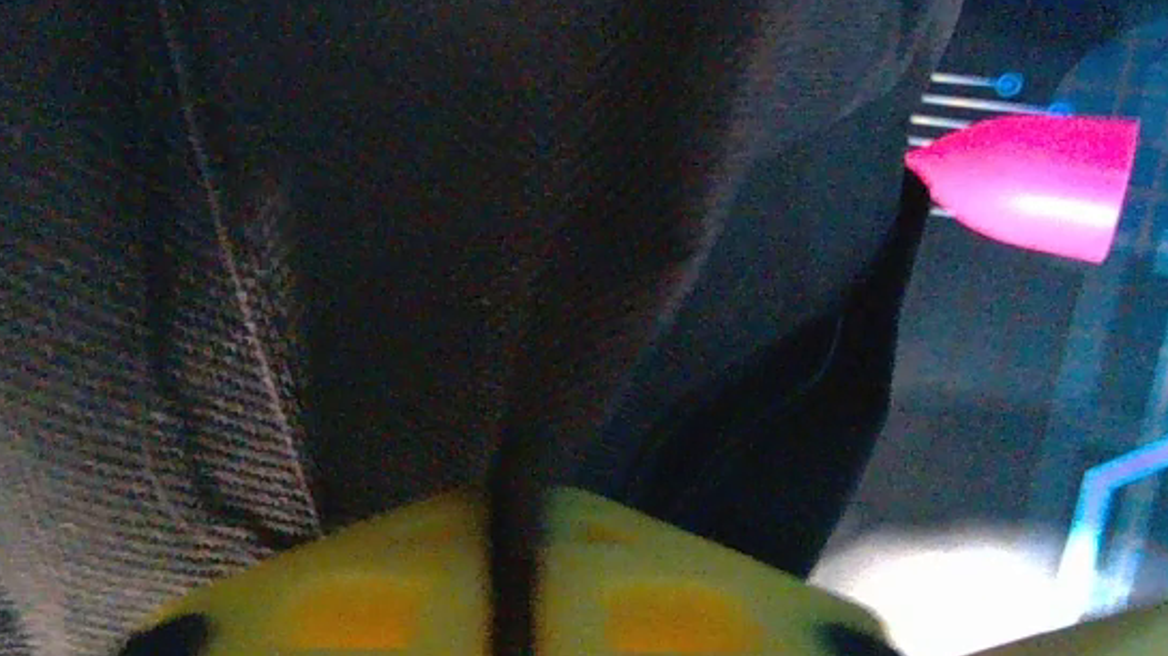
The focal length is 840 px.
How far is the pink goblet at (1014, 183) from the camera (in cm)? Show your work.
Physical span ~ 7.8 cm
Edges: (1003, 242), (1029, 114)
Span in pixels = sqrt((1029 - 1003)**2 + (242 - 114)**2) = 131 px
Distance = focal length * physical span / span in pixels = 840 * 7.8 / 131 = 50.0 cm
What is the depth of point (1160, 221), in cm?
61.8
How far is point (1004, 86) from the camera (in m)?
0.677
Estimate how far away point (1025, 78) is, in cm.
66.9
